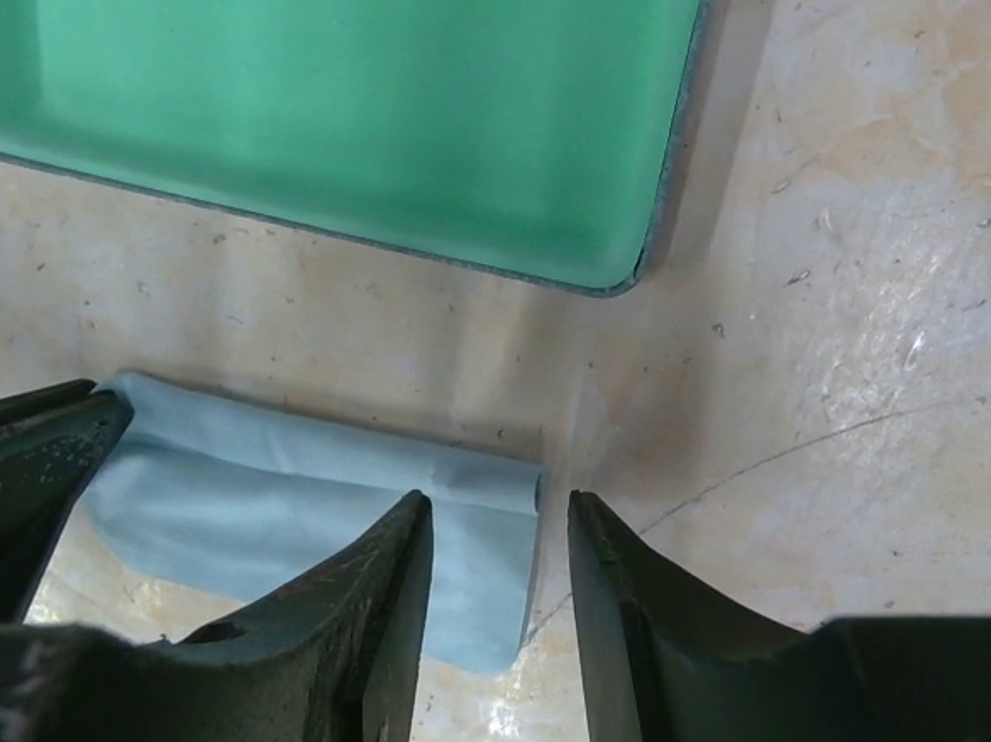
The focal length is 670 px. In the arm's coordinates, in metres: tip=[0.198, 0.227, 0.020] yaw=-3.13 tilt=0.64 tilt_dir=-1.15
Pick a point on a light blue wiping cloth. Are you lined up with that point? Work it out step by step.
Light blue wiping cloth: pixel (221, 495)
Going straight down, the gripper lands at: (514, 487)
Offset right in the image ≈ -0.084 m
Offset up in the image ≈ -0.013 m
Image right, in the arm's axes = (cos(yaw), sin(yaw)) = (cos(-3.13), sin(-3.13)) = (-1.000, -0.012)
Image up, in the arm's axes = (-sin(yaw), cos(yaw)) = (0.012, -1.000)
Move = offset right × image right + offset up × image up = -0.084 × (-1.000, -0.012) + (-0.013) × (0.012, -1.000) = (0.084, 0.014) m
New position = tip + move = (0.198, 0.227) + (0.084, 0.014) = (0.282, 0.241) m
Length of the move = √(0.084² + 0.014²) = 0.085 m
Lined up (within 0.02 m)? 0.085 ≥ 0.02, so no
